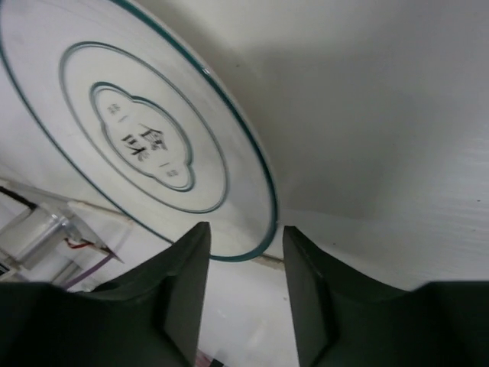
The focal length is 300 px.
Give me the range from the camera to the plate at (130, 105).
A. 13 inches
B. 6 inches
B
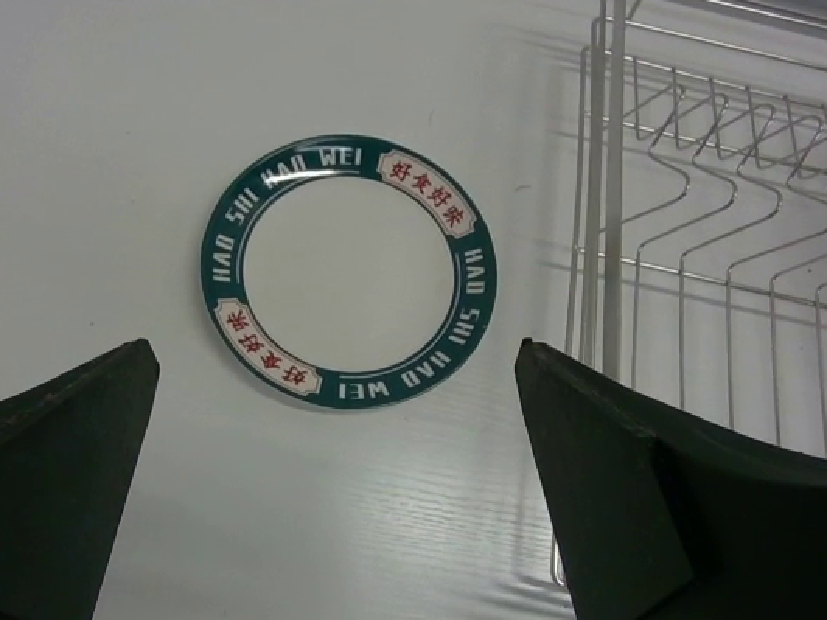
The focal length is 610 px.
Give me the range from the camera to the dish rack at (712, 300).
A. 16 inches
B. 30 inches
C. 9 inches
A
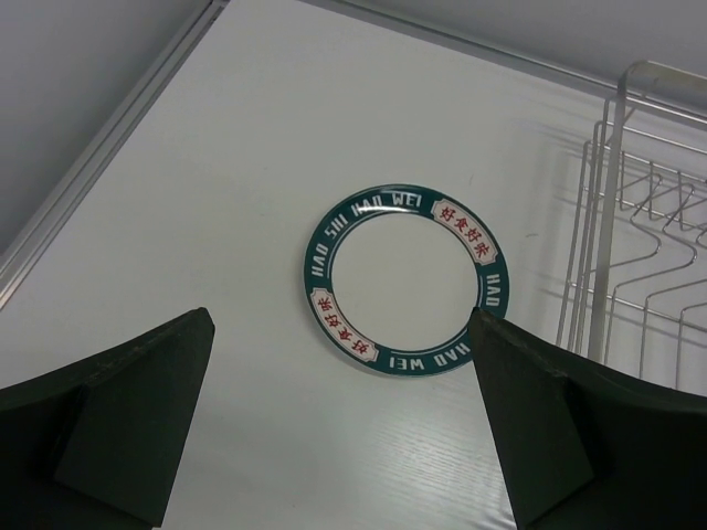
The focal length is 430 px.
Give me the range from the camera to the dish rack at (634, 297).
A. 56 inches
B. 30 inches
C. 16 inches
C
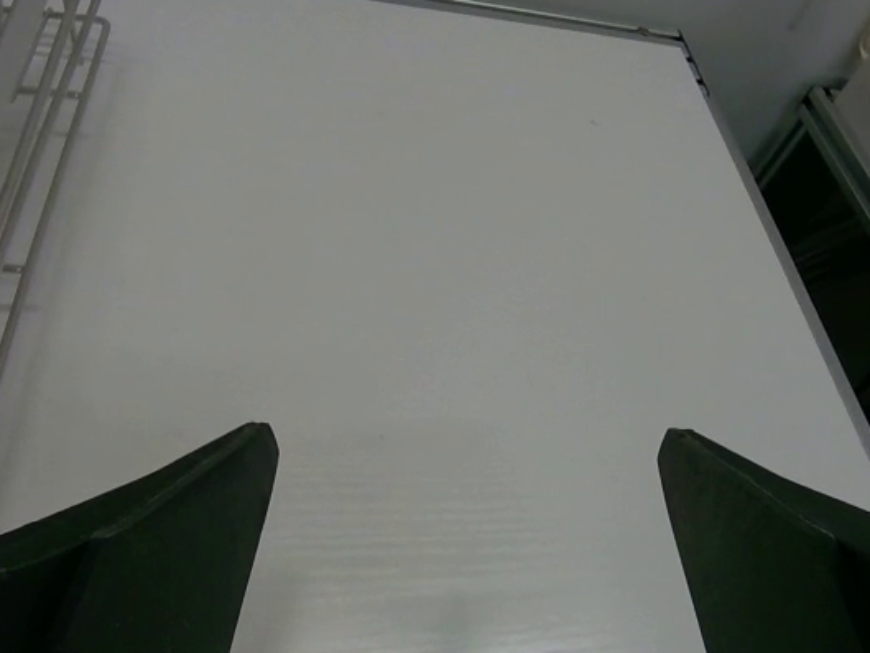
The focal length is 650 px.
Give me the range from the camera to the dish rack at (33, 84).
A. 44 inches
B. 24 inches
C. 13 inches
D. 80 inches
C
